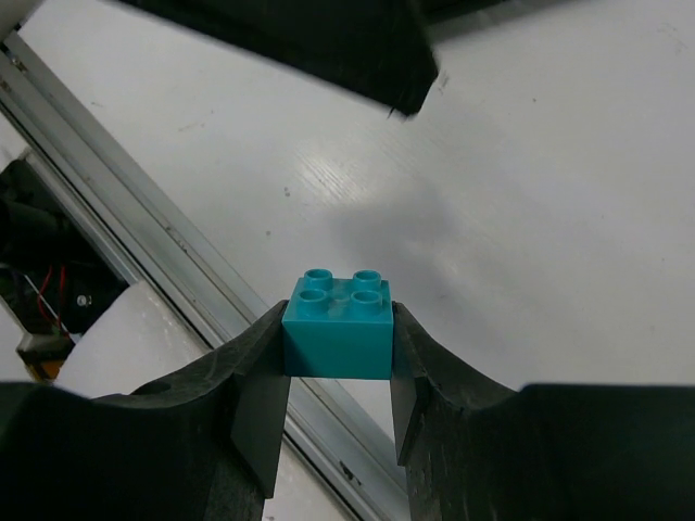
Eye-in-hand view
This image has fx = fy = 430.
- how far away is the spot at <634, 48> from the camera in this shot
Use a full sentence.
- Along the camera's viewing axis, the spot at <634, 48> is 33.9 centimetres out.
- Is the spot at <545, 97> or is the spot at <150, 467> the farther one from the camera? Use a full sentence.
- Between the spot at <150, 467> and the spot at <545, 97>, the one that lies farther from the camera is the spot at <545, 97>.
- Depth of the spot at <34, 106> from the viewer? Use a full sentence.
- The distance from the camera to the spot at <34, 106> is 47.2 centimetres.
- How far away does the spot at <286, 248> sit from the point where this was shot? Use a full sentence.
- The camera is separated from the spot at <286, 248> by 37.5 centimetres.
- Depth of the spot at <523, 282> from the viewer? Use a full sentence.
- In this image, the depth of the spot at <523, 282> is roughly 32.9 centimetres.
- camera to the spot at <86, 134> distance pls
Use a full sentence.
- Looking through the camera, the spot at <86, 134> is about 44.7 centimetres away.
